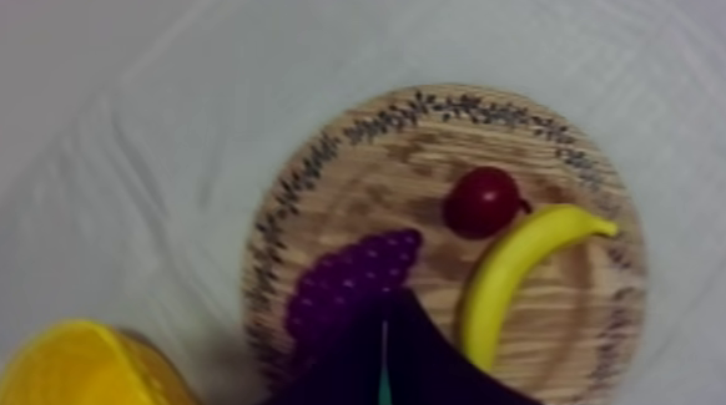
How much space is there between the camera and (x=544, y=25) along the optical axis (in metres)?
0.413

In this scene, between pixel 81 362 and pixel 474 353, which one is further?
pixel 81 362

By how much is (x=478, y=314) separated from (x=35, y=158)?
496mm

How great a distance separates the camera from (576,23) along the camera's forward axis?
0.409 meters

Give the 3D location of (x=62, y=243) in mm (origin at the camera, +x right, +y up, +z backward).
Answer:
(-314, -43, -434)

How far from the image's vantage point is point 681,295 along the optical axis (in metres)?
0.336

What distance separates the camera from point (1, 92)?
376 millimetres

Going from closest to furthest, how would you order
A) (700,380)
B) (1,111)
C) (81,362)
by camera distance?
1. (700,380)
2. (81,362)
3. (1,111)

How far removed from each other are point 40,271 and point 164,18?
1.002ft

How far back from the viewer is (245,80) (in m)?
0.446

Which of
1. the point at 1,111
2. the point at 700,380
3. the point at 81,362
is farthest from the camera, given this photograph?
the point at 1,111

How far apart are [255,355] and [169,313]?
0.307 ft

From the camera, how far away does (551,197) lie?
369 mm

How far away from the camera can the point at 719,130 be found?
0.363 meters

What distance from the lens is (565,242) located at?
0.339m

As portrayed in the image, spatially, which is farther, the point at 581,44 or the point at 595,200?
the point at 581,44

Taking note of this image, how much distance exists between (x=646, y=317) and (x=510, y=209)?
0.152 m

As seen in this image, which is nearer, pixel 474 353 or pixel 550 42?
pixel 474 353

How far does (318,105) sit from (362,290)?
18.1 cm

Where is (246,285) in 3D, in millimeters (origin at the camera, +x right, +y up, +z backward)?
(-96, -69, -386)

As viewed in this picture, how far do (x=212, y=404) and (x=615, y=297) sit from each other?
346 millimetres

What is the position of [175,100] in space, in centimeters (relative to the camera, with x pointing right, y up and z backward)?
(-18.9, 10.3, -45.3)

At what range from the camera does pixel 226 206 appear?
0.417 meters
